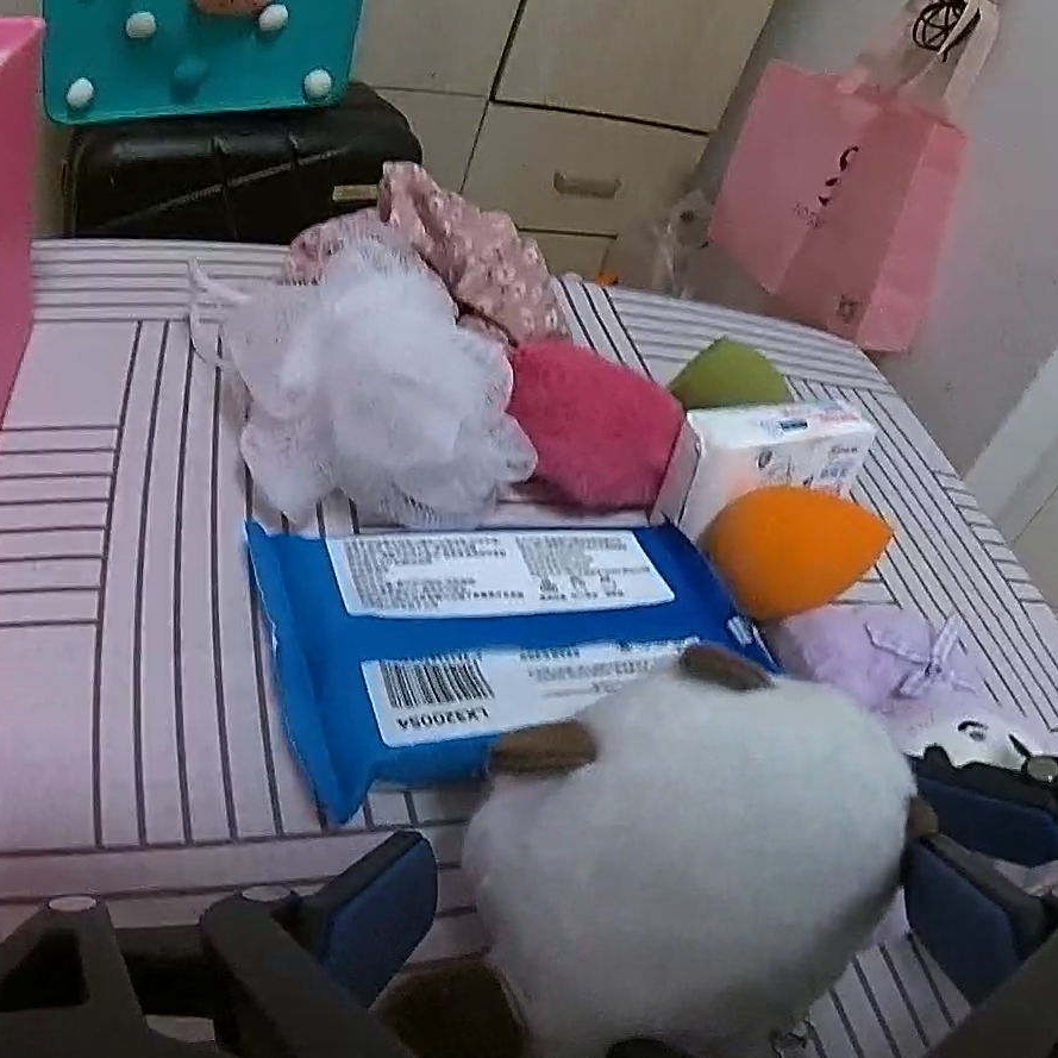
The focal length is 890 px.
[request] Grasp planning: width of the orange sponge near (787, 546)?
[reply] 46 mm or so.
[request] What distance is there between the pink pompom near (602, 429) and the teal felt handbag near (173, 10)?
[reply] About 681 mm.
[request] Compare the depth of the pink pompom near (602, 429) and the blue wipes pack near (417, 649); which is closer to the camera?
[reply] That would be the blue wipes pack.
[request] Report the point-to-point distance between the orange sponge near (787, 546) and the green sponge near (727, 374).
[reply] I get 85 mm.
